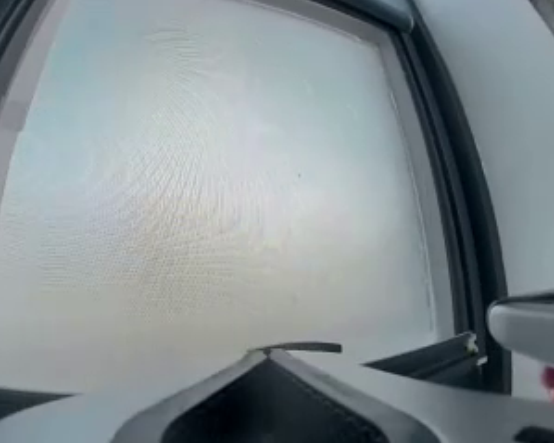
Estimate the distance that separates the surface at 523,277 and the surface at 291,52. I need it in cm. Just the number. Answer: 62.9
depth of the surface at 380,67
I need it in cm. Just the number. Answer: 65.1
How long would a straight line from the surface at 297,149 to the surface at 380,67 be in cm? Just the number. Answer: 40.1
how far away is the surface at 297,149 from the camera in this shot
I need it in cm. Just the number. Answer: 47.3
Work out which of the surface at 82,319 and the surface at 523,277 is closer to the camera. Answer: surface at 82,319
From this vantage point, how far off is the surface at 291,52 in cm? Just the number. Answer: 53.6
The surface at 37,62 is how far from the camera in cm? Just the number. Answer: 32.6
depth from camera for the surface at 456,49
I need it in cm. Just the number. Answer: 54.3
